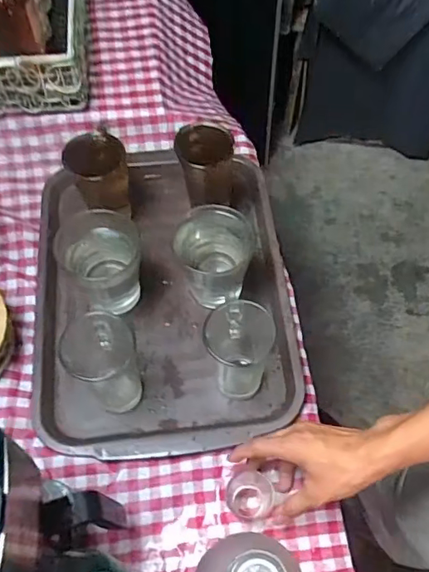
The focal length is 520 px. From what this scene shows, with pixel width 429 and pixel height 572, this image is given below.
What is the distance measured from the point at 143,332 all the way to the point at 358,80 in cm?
125.6

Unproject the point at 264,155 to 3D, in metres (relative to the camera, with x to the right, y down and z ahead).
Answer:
(0.159, -0.394, 1.676)

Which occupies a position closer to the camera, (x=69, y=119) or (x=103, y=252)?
(x=103, y=252)

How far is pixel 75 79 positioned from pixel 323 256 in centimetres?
95.5

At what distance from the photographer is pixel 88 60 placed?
32.89 inches

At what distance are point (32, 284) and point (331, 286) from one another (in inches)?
37.70

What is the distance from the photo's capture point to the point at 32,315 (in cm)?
64.9

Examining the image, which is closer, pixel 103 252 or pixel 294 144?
pixel 103 252

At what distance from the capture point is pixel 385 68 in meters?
1.55

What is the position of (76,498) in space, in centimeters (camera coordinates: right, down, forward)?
(-11.1, 17.3, 41.3)

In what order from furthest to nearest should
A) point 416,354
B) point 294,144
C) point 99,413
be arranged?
point 294,144 → point 416,354 → point 99,413

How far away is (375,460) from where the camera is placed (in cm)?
42.9

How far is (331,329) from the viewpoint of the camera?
1.39 m

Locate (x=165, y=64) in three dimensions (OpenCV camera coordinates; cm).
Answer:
(-7.1, -33.0, 85.0)

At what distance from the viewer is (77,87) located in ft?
2.43

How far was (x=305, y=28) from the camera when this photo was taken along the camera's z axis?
1465 mm

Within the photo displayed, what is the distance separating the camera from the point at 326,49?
1.51m

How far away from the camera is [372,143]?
1.73m

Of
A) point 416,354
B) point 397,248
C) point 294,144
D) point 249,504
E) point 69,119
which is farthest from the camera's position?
point 294,144

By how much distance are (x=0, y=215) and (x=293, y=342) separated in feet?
1.35

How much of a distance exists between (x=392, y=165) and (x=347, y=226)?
11.80 inches

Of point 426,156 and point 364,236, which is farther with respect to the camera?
point 426,156

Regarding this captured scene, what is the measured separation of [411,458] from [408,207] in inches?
52.00
